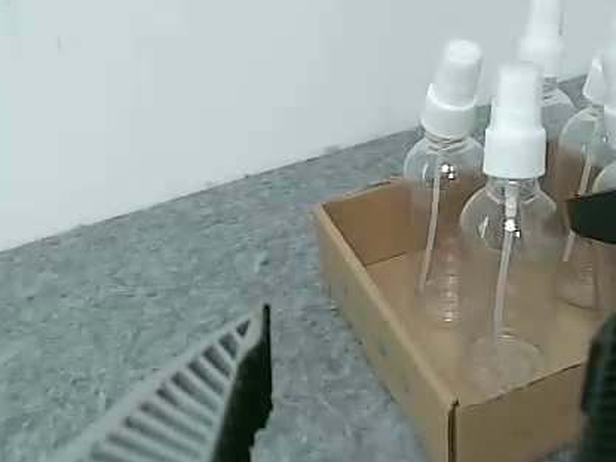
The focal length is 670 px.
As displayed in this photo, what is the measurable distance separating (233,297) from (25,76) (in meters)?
0.214

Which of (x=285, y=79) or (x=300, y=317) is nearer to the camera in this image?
(x=300, y=317)

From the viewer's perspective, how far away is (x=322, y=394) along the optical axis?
293mm

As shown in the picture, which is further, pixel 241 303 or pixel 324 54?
pixel 324 54

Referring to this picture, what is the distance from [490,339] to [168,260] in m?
0.187

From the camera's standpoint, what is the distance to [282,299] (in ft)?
1.133

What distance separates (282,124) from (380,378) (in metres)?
0.259

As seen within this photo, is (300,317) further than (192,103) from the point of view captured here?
No

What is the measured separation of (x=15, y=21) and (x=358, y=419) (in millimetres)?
321

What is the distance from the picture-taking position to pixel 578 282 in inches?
12.75

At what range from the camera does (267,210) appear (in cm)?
40.8

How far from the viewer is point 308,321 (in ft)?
1.082

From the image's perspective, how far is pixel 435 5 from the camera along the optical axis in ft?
1.600

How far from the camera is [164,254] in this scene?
0.391 m

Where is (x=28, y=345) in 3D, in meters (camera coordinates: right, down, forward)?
(-0.141, 0.057, 0.350)

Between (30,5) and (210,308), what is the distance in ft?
0.740

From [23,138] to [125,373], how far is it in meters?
0.215

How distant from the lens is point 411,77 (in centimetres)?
51.5

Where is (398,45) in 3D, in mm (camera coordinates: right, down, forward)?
(68, -140, 497)

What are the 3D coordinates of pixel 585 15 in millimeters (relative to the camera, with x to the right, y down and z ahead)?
(225, -175, 530)

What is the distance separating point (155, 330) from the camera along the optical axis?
342 mm
